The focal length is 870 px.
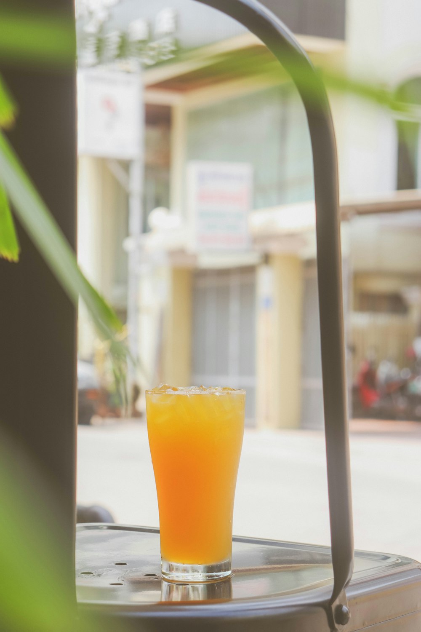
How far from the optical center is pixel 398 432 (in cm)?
1134

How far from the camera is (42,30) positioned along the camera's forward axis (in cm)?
22

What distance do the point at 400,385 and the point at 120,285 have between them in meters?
6.61

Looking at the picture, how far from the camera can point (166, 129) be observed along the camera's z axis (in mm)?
16484

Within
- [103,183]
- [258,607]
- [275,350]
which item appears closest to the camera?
[258,607]

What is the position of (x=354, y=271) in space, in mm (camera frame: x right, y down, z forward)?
(2284, -699, 13797)

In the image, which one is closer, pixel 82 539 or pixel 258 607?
pixel 258 607

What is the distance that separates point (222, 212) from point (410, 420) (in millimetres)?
4362

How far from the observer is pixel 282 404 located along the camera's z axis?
12203 mm

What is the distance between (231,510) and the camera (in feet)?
2.67

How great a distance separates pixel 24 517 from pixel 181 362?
1419 centimetres

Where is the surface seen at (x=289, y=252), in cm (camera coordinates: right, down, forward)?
(111, -90, 1219)

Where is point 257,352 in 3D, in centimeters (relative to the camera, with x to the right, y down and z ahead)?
(70, 54, 1293)

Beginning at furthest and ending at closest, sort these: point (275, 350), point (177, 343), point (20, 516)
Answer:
point (177, 343) → point (275, 350) → point (20, 516)

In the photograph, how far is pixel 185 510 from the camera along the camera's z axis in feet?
2.59

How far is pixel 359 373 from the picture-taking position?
13477 millimetres

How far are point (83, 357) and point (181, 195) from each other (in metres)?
3.80

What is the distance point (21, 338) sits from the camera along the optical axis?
1.53 feet

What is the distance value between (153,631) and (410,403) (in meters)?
13.0

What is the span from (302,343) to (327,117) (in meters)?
11.8

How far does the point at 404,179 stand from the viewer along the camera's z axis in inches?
436

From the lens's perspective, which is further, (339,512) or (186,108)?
(186,108)

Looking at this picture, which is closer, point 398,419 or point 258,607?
point 258,607
